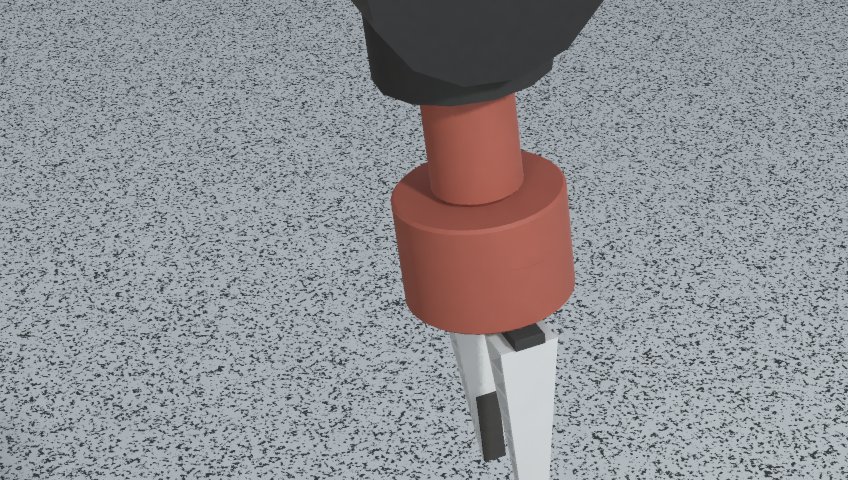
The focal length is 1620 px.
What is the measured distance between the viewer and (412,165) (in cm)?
301.7

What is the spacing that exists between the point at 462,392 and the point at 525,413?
1.59 m

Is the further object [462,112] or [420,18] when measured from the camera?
[462,112]

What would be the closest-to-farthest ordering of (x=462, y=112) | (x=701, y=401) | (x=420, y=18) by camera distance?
(x=420, y=18)
(x=462, y=112)
(x=701, y=401)

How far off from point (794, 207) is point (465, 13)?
2.30 metres

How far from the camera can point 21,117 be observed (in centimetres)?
321.7

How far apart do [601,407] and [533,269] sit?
5.292 feet

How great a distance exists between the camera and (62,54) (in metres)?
3.50

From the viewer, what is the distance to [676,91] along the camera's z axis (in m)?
3.31

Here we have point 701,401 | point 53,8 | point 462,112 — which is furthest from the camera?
point 53,8

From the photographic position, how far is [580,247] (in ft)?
8.99

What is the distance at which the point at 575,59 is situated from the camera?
3.46 metres

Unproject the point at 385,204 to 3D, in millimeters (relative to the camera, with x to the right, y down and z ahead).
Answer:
(-69, -63, 2881)

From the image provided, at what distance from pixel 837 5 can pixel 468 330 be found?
3173mm

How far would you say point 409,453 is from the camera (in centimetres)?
223.4

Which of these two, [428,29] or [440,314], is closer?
[428,29]

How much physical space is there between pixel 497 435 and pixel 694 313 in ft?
5.67

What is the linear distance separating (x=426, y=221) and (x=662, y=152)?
2367 mm

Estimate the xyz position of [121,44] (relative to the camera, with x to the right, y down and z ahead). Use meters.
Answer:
(-0.665, -0.430, 3.550)

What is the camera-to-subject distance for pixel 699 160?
302.8 centimetres

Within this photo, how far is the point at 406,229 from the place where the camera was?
74.7 centimetres

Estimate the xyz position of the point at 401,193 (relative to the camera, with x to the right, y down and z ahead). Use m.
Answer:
(-0.011, -0.022, 0.767)
